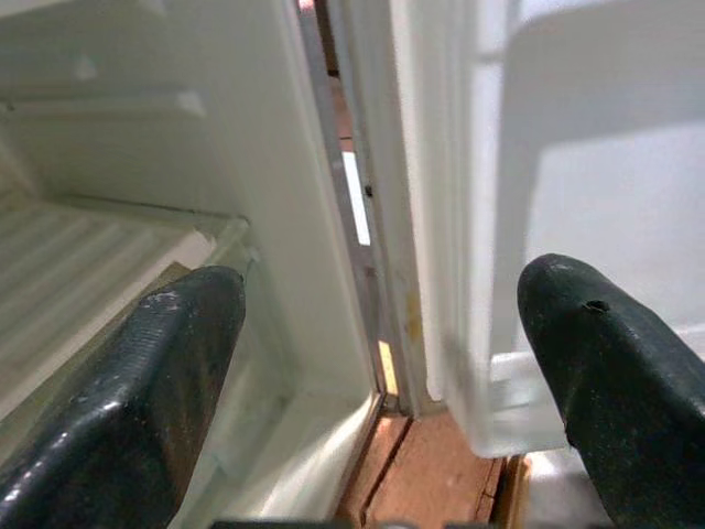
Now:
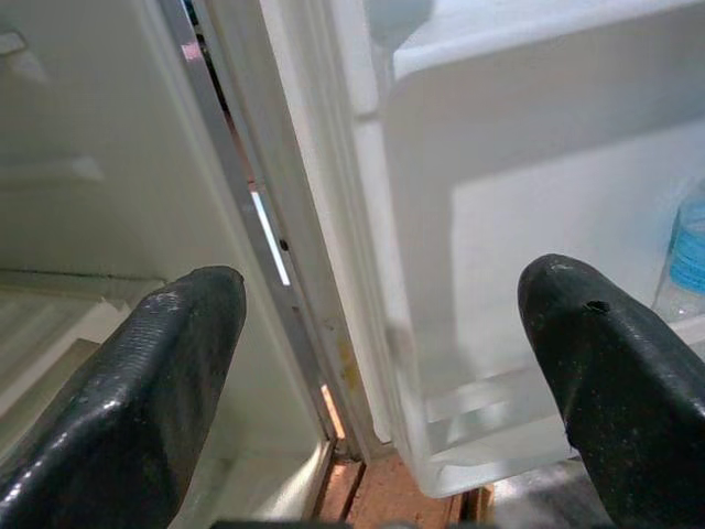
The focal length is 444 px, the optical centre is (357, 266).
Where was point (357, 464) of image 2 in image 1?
[404, 419]
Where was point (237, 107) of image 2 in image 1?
[345, 49]
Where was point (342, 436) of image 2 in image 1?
[392, 391]
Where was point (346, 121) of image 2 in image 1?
[464, 60]
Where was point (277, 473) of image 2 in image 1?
[329, 416]
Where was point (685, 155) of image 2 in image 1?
out of view
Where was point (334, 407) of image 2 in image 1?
[391, 360]
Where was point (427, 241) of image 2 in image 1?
[511, 203]
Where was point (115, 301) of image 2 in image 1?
[205, 233]
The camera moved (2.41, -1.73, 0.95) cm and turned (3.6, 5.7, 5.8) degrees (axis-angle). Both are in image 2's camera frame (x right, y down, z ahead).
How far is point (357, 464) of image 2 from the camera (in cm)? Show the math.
In image 1: (404, 419)
Lens distortion: small
With the camera's turn undone = (404, 419) rotated by (-3.6, -5.7, -5.8) degrees = (377, 446)
Parallax in x = 377 − 357 = 20 px
Pixels from centre = 377 − 357 = 20 px
Depth = (focal length × move right − pixels from centre × move ahead) ÷ parallax = (444 × 2.41 − 20 × 0.95) ÷ 20 = (1070.04 − 19) ÷ 20 = 1051.04 ÷ 20 = 52.6 cm
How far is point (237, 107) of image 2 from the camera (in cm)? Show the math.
In image 1: (345, 49)
Lens distortion: small
With the camera's turn undone = (345, 49) rotated by (-3.6, -5.7, -5.8) degrees = (281, 85)
Parallax in x = 281 − 237 = 44 px
Pixels from centre = 281 − 357 = -76 px
Depth = (focal length × move right − pixels from centre × move ahead) ÷ parallax = (444 × 2.41 − (-76) × 0.95) ÷ 44 = (1070.04 − (-72.2)) ÷ 44 = 1142.24 ÷ 44 = 26.0 cm
